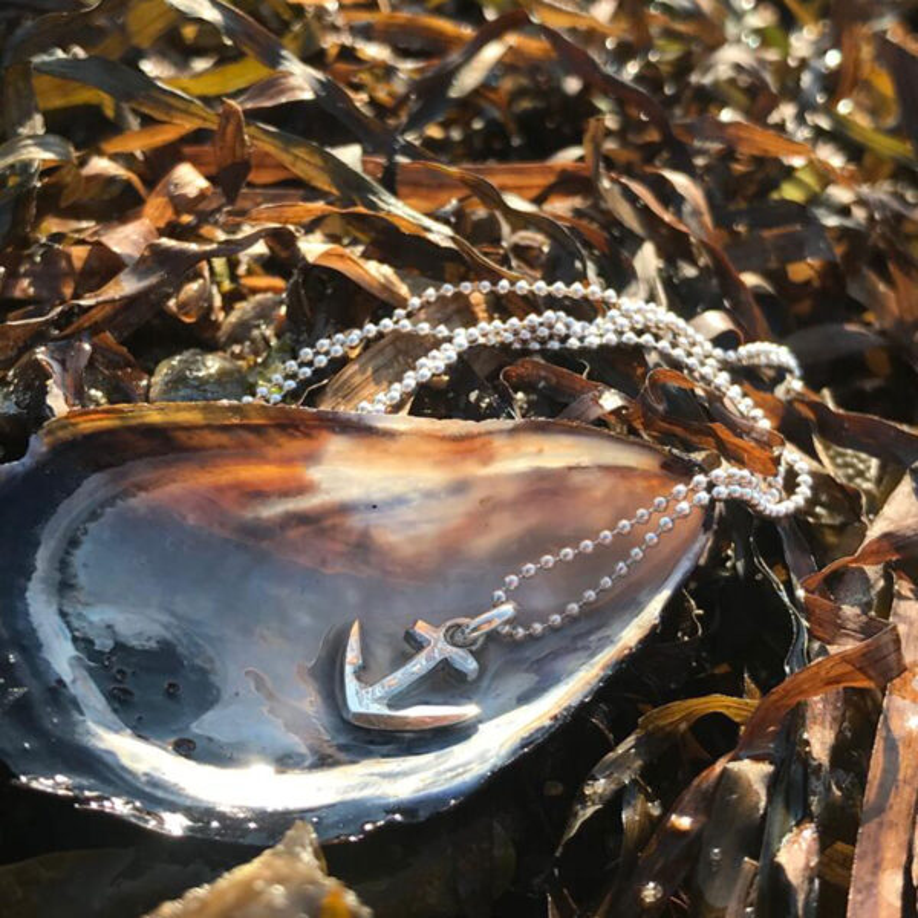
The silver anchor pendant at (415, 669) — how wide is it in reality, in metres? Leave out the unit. 0.015
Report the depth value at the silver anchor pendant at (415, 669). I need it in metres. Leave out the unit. 0.199
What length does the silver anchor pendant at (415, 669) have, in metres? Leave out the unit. 0.022
